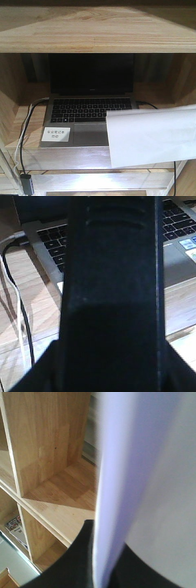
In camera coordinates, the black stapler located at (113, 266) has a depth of 10 centimeters.
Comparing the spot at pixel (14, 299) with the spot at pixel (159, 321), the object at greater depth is the spot at pixel (14, 299).
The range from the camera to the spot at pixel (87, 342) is 9 centimeters.
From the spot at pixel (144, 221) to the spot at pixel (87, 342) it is 4 centimeters.
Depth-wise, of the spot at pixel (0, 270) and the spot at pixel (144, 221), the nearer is the spot at pixel (144, 221).
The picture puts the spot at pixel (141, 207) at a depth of 10 centimeters.
